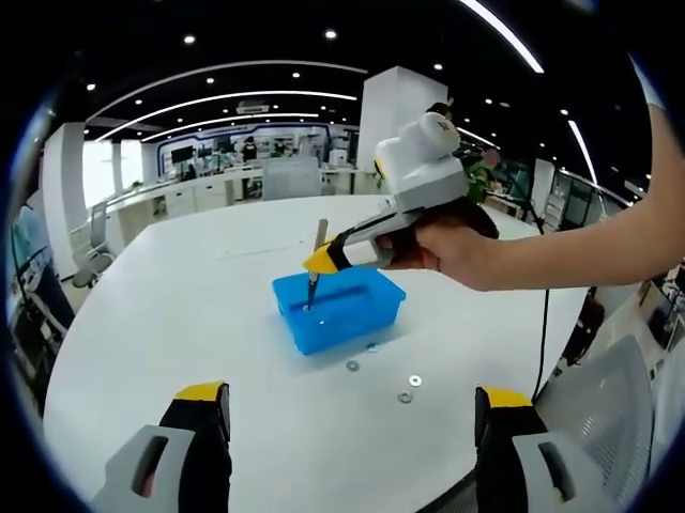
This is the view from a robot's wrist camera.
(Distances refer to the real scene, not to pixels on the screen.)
est. distance point (379, 200) to point (253, 193) = 10.6 feet
camera proximity point (283, 203) vs point (529, 177) = Point (283, 203)
point (379, 200)/point (374, 83) farther from lens = Point (374, 83)
camera range to point (253, 193) = 11.4 feet
straight-line distance point (283, 203) to point (345, 169) = 6.4 feet
depth reading for point (345, 169) = 8.6 feet
distance camera to point (413, 386) = 0.8 feet
